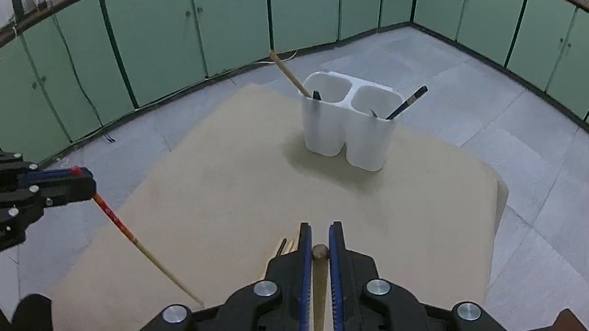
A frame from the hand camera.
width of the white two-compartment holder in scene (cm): 13.9
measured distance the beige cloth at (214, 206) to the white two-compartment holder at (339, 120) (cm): 23.1
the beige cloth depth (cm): 43.0
